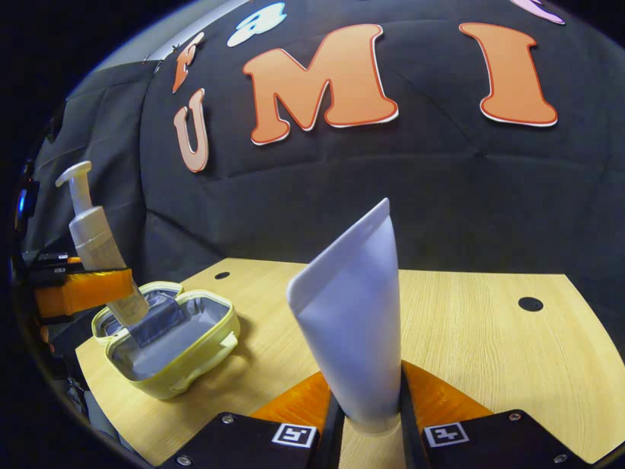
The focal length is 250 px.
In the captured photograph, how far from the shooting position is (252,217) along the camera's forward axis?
0.682 metres

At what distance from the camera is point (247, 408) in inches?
9.50

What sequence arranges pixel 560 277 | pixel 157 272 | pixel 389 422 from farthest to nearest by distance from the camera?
pixel 157 272
pixel 560 277
pixel 389 422

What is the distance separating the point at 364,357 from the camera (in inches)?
2.84

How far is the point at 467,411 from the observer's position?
0.060m

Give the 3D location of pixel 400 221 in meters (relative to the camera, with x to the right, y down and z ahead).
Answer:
(0.182, -0.032, 0.484)

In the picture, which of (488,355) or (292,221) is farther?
(292,221)

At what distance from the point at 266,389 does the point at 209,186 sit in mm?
649

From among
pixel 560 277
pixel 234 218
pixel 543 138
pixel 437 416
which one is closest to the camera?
pixel 437 416

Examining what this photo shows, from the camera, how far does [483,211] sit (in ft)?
1.261

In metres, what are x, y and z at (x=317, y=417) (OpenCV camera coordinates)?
(-0.004, 0.087, 0.077)

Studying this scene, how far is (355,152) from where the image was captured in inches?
17.96

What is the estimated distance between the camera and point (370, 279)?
0.247 feet

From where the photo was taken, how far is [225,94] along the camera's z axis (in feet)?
1.789

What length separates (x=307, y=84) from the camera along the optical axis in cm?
42.9

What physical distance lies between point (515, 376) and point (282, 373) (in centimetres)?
32.8

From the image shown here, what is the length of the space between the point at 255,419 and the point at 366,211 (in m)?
0.485

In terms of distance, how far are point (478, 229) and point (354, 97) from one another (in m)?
0.387

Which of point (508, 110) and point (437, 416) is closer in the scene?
point (437, 416)

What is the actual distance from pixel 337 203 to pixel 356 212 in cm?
4.8

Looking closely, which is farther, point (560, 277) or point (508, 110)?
point (560, 277)

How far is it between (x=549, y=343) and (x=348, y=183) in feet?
1.651

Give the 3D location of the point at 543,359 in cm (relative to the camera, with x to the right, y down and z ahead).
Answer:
(30.3, 19.1, 17.4)
